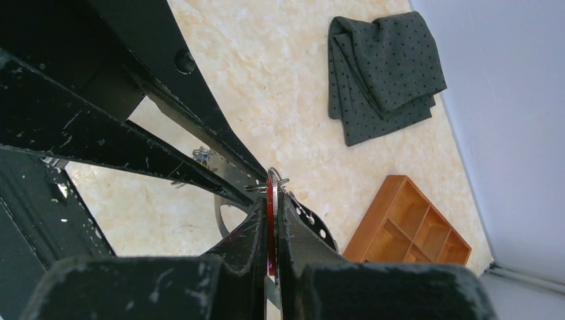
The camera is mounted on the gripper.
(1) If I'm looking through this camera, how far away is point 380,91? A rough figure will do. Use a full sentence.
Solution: The camera is separated from point 380,91 by 519mm.
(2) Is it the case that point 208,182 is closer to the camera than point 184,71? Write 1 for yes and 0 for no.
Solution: 0
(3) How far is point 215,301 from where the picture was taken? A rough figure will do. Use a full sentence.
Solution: By my estimate, point 215,301 is 31mm from the camera.
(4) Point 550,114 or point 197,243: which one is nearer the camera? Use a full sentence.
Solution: Checking point 550,114 against point 197,243, the one with less depth is point 197,243.
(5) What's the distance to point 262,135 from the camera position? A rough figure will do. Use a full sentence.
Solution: From where the picture was taken, point 262,135 is about 458mm away.
